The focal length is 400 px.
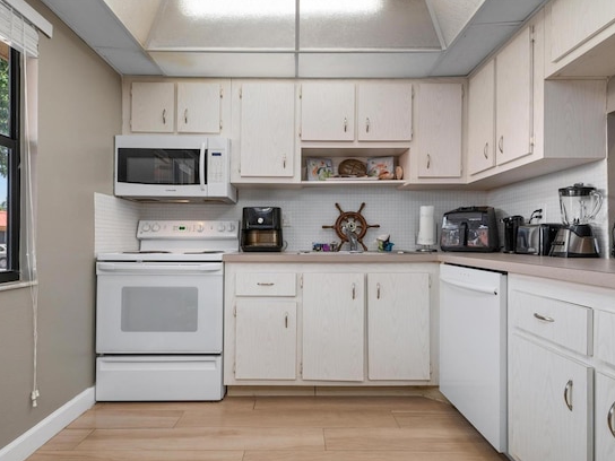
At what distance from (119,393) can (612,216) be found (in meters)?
2.77

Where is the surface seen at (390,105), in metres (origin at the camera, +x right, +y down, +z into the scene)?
(0.56, -0.85, 2.73)

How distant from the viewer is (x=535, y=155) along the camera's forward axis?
6.55ft

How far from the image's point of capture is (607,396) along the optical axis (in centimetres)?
113

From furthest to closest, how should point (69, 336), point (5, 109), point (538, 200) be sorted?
point (538, 200)
point (69, 336)
point (5, 109)

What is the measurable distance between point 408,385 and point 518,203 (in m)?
1.38

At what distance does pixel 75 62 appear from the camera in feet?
6.96

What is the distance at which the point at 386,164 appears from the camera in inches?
119

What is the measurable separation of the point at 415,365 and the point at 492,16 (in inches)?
76.2

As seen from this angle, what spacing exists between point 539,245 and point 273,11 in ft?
6.47

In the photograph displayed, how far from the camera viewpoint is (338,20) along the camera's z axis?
2.34 meters

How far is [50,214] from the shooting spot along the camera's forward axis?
1.90 metres

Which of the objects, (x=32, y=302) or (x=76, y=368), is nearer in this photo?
(x=32, y=302)

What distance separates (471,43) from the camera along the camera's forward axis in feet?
7.53

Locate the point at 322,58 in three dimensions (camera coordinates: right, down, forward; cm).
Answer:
(9, -105, 245)

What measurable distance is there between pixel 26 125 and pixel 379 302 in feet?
6.67

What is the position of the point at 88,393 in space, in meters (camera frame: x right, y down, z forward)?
(-1.26, 0.94, 2.24)

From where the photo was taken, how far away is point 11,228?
171 centimetres

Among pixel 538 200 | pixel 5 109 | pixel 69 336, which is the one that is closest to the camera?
pixel 5 109

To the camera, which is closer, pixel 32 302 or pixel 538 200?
pixel 32 302

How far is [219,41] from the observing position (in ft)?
7.75

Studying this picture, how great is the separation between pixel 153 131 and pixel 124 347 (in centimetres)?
142

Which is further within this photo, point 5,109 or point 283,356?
point 283,356
